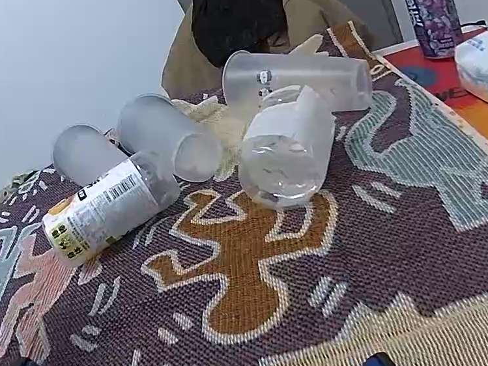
If you swept your eyes up from the bottom edge of the picture, which of the frosted cup or the labelled bottle seen at column 109, row 207 would you come to first?
=> the labelled bottle
Does a band rising from the image's bottom edge touch the labelled bottle seen at column 109, row 207 before it touches the frosted cup?
=> yes
